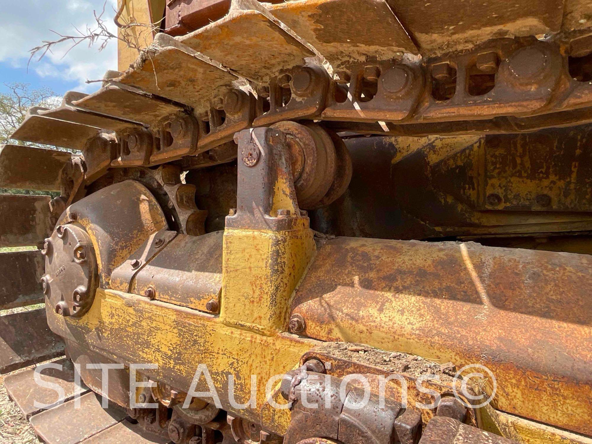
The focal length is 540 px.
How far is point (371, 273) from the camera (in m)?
1.006
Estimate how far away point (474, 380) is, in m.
0.824
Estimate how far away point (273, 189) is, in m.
1.052
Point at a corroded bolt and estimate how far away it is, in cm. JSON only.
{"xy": [528, 62], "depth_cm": 83.4}
